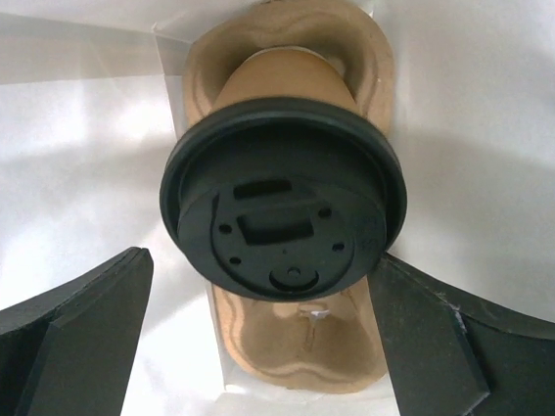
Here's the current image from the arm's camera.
> How far away from the viewer does pixel [395, 270] sit in cm? Format: JSON
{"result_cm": 12.2}
> Which is the closer of the two, pixel [391, 347] or pixel [455, 387]? Format: JSON
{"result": "pixel [455, 387]"}
> depth of pixel [462, 354]
[cm] Format: JSON
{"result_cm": 8.1}
> Need depth of pixel [7, 362] from the camera. [cm] Format: JSON
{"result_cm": 6.4}
> Roughly how far is pixel [470, 379] from pixel [462, 354] in the actual scene in cm? Format: JSON
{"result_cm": 0.5}
> For this image, determine the depth of pixel [470, 379]. [cm] Format: JSON
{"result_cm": 7.8}
> Is pixel [531, 383] out past 3 centimetres from the camera? Format: JSON
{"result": true}
> How far do you reckon pixel [391, 347] is from pixel [455, 387] in cm? Format: JSON
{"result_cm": 4.1}
